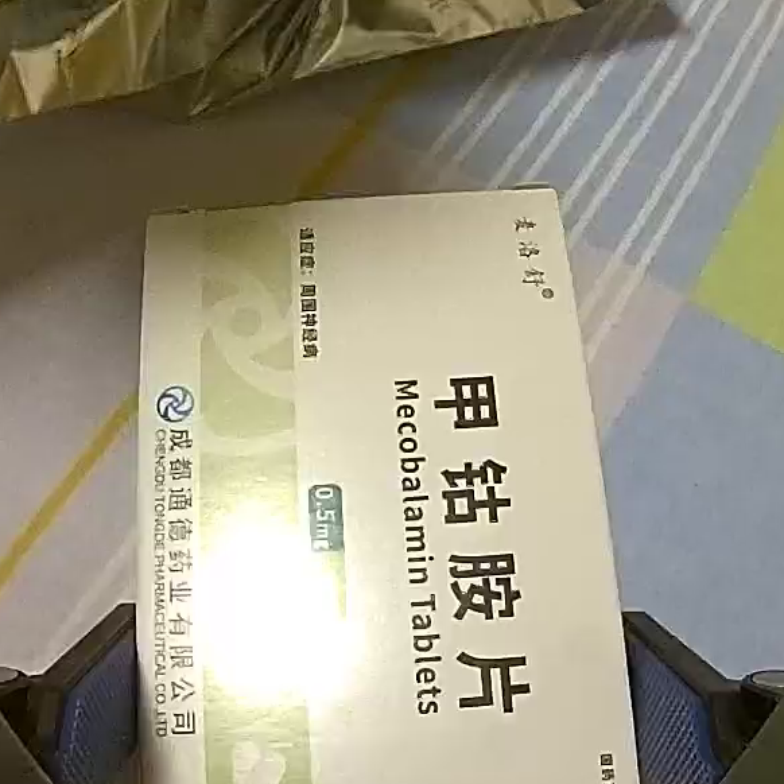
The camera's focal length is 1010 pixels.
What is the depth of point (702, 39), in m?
0.212
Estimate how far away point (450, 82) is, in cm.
20.6
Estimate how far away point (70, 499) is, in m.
0.172
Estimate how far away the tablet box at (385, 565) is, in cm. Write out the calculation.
Actual size ≈ 6.4 cm
Edge pixels: (143, 580), (612, 552)
Apparent size = √((612 - 143)² + (580 - 552)²) = 470 px
Depth = focal length × actual size / apparent size = 1010 × 6.4 / 470 = 13.8 cm
